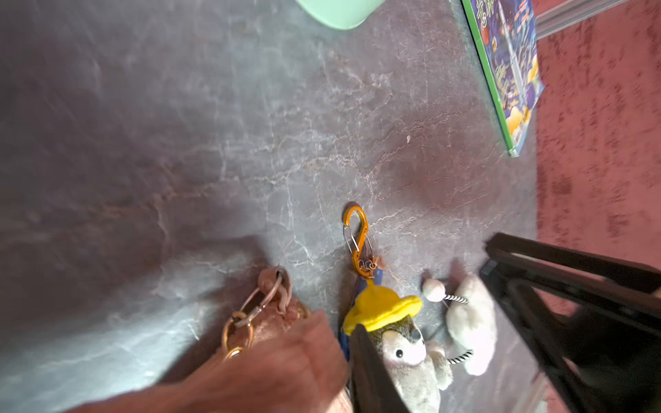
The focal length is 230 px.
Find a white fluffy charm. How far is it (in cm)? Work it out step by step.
Position in the image: (471, 313)
Endpoints: (447, 329), (494, 311)
Apparent size = √((494 - 447)² + (329 - 311)²) = 50 px
Real size ≈ 5.5 cm
Distance from the camera = focal length × real size / apparent size = 230 × 5.5 / 50 = 25.3 cm
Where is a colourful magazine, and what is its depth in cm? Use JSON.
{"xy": [501, 20], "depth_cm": 34.8}
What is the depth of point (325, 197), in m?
0.17
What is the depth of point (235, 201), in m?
0.13
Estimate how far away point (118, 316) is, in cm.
10.5
